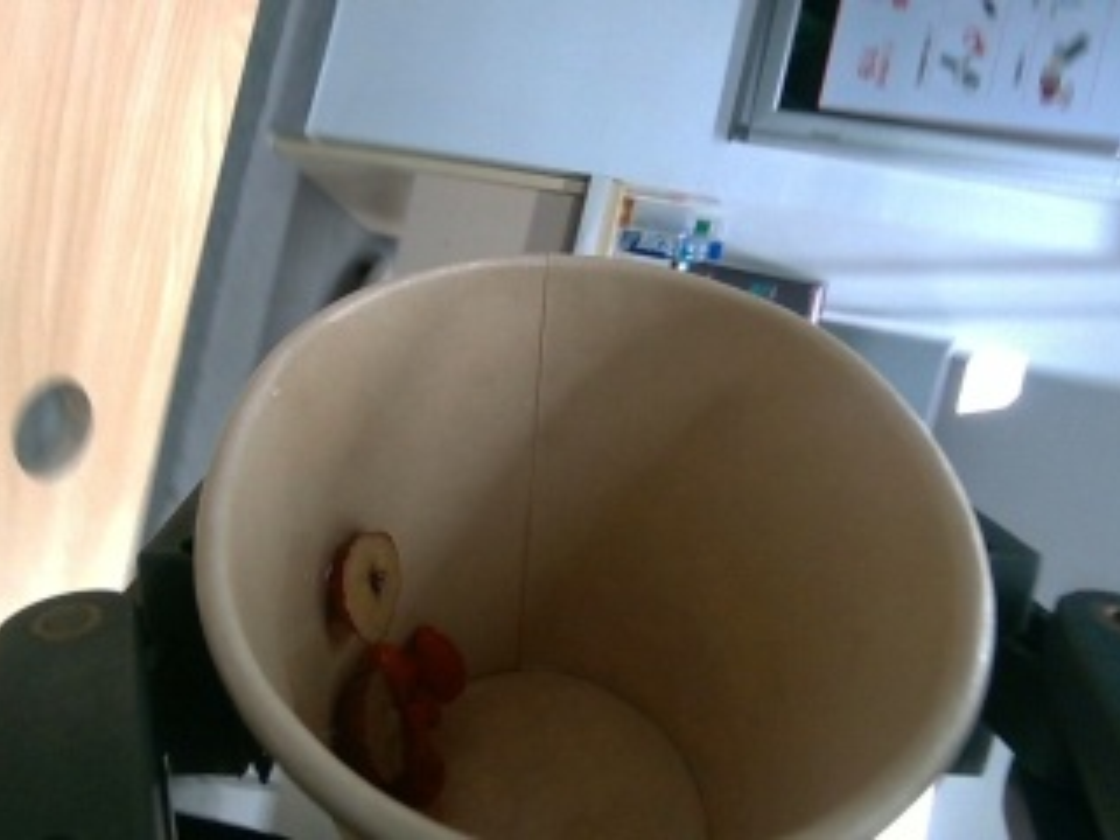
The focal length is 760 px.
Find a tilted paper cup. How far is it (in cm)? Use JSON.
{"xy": [603, 565], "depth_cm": 13.5}
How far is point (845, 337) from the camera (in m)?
1.990
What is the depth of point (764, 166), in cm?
135.9
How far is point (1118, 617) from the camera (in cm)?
6.5
